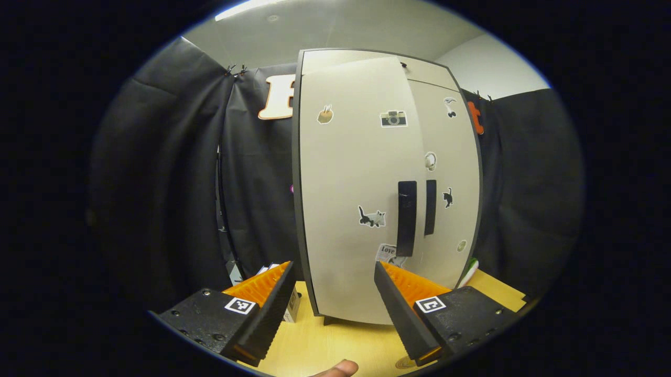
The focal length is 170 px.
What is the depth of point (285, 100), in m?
0.64
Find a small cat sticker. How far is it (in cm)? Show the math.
Location: (374, 219)
Opposite edges: (359, 215), (385, 221)
Span in pixels = √((385 − 359)² + (221 − 215)²) = 27 px
True span ≈ 5.2 cm
Depth = focal length × true span / span in pixels = 170 × 5.2 / 27 = 32.7 cm
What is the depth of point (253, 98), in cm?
64.4
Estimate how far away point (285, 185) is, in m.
0.70
